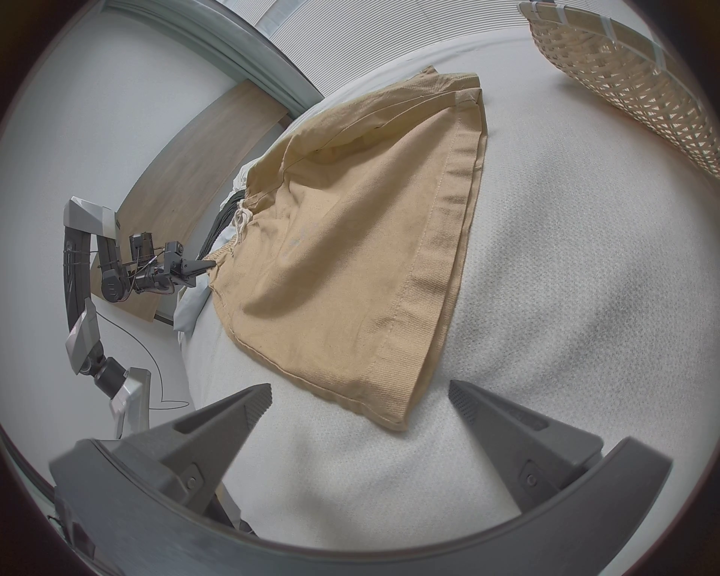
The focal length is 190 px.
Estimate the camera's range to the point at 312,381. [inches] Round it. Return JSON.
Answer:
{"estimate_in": 4}
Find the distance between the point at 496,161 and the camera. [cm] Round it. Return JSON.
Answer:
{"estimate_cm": 9}
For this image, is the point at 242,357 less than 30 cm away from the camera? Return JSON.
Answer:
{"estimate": true}
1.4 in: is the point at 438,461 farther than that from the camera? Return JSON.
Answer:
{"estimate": true}
